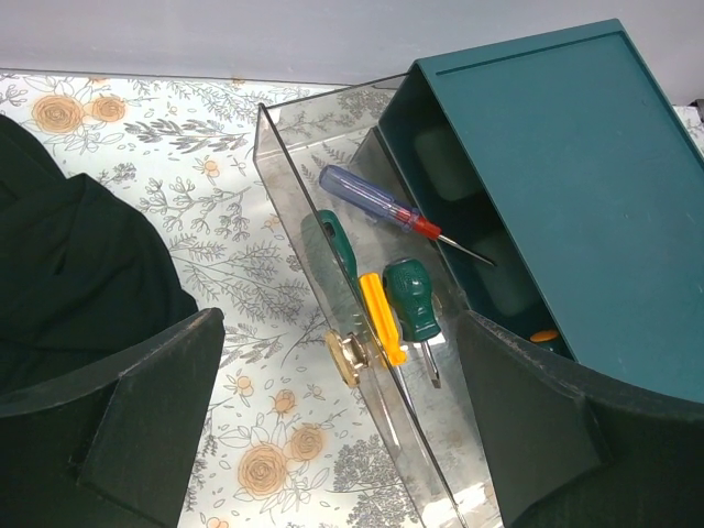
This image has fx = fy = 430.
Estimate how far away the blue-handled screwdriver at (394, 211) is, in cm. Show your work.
Physical size ≈ 15.9 cm
Endpoints: (320, 171), (490, 263)
Size in pixels = √((490 - 320)² + (263 - 171)²) = 193 px
Depth = focal length × physical size / size in pixels = 430 × 15.9 / 193 = 35.4 cm
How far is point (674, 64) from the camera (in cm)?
59.1
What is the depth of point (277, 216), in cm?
41.3
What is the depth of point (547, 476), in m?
0.084
